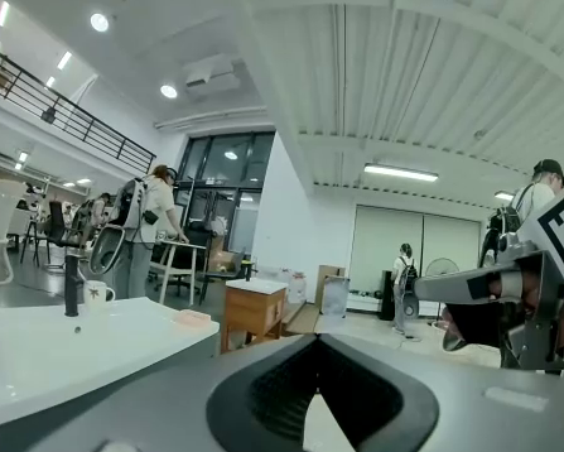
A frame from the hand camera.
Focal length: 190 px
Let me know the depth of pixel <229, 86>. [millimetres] 4815 millimetres
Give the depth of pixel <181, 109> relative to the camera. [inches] 228.2 inches
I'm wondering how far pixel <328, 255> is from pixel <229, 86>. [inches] 208.6 inches
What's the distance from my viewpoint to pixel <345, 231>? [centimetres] 416.5 centimetres
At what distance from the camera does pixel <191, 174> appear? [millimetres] 6073 millimetres
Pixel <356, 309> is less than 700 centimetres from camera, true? Yes
